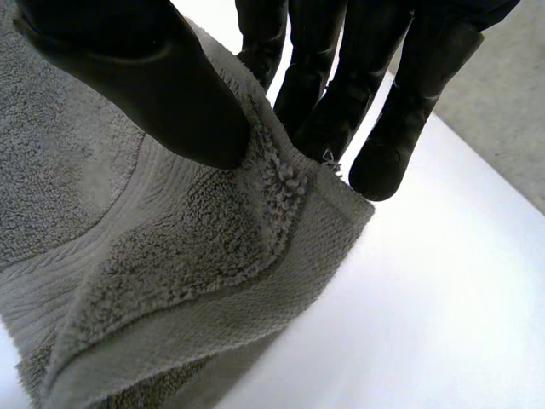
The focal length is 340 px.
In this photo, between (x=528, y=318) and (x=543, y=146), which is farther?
(x=543, y=146)

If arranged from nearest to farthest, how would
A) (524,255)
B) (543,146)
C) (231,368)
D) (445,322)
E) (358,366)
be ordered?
(231,368) → (358,366) → (445,322) → (524,255) → (543,146)

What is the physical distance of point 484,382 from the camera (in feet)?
0.83

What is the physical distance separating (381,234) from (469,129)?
0.38m

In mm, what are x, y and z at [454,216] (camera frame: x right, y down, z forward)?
(213, 17, 384)

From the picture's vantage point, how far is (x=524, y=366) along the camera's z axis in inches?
11.22

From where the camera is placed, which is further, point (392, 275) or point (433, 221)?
point (433, 221)

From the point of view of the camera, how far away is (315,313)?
22.0 centimetres

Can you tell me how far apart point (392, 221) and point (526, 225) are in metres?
0.29

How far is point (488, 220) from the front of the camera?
422mm

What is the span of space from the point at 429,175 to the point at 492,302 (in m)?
0.17

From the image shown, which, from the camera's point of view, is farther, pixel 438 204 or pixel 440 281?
pixel 438 204

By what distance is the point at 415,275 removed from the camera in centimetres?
29.0

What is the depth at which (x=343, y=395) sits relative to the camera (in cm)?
19.5

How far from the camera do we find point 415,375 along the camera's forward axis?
0.23m

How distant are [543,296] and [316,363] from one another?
0.33 metres

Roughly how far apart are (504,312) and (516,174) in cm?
31.7

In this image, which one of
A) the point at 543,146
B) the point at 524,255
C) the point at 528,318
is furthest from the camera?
the point at 543,146

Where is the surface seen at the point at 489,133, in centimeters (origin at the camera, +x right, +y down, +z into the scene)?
(35.8, -11.2, 54.2)

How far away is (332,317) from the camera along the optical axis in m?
0.22

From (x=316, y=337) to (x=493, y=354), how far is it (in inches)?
6.92

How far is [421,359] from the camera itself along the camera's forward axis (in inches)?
9.38

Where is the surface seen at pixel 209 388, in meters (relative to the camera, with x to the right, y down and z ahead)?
(-0.030, 0.093, 0.165)
